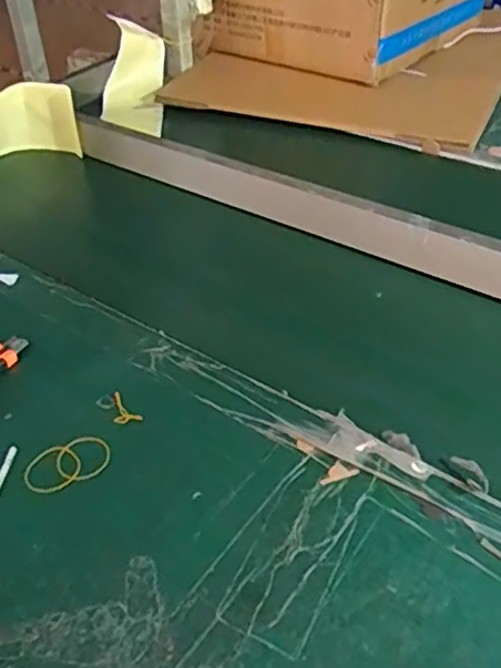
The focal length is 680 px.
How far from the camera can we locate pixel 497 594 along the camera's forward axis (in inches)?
18.37

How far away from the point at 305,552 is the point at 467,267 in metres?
0.342

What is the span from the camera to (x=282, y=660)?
0.437 m

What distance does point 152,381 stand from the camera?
0.618m

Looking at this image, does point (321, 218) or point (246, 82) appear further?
point (246, 82)

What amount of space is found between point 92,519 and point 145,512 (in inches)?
1.58

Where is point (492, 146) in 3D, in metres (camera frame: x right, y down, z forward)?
(0.343, -0.266, 0.963)

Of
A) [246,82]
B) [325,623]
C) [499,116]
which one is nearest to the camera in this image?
[325,623]

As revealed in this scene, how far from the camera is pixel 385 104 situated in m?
1.278

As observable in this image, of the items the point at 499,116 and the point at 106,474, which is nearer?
the point at 106,474

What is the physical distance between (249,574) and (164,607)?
62 mm

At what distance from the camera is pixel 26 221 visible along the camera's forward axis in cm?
103.3

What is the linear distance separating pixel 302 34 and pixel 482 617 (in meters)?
1.007

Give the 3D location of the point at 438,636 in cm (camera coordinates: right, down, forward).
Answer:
(11.8, 19.0, 44.6)

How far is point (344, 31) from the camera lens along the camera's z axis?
1.090 m

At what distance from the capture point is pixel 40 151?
1.024 m

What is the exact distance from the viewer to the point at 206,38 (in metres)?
1.242

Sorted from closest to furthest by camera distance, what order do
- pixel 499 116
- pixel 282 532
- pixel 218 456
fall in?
pixel 282 532, pixel 218 456, pixel 499 116

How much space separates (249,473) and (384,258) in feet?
1.016

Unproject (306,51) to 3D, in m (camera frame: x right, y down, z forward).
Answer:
(0.099, -0.501, 1.186)

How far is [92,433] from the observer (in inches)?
22.73

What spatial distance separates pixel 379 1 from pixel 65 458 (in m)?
0.848

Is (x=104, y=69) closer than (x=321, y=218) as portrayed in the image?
No
